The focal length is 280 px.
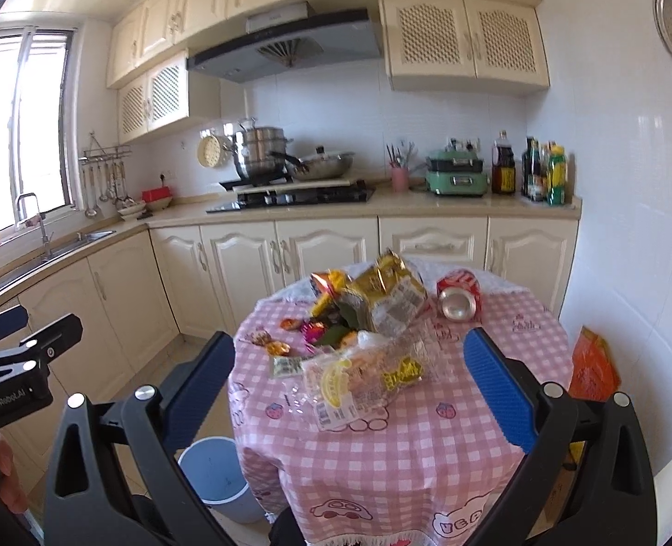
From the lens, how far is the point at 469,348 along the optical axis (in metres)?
0.108

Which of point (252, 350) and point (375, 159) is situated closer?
point (252, 350)

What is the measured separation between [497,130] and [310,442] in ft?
5.261

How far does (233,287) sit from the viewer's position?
1.300 m

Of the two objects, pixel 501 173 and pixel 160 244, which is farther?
pixel 160 244

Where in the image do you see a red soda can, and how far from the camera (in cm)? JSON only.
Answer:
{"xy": [459, 294], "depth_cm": 43.3}

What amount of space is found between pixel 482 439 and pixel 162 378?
158.6cm

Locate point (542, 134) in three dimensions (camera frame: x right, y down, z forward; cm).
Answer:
(100.1, -65.3, 99.3)

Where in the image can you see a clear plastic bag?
(361,376)

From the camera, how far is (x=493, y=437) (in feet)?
0.766

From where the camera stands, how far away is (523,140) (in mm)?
1190

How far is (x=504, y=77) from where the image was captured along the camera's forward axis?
0.854m

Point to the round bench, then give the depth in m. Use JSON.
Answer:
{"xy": [508, 335], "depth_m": 0.388}

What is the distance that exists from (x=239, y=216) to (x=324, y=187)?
404 mm

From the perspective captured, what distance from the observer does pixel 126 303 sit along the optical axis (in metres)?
1.165

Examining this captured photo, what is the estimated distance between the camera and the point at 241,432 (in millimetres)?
306

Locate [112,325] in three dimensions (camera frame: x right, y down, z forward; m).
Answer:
(-1.102, 0.285, 1.071)

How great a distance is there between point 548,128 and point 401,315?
124.6 cm

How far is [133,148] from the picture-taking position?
5.191 ft

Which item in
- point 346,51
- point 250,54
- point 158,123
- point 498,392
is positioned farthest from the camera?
point 158,123

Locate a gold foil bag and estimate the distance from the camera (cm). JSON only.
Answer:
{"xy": [386, 295], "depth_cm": 40.8}
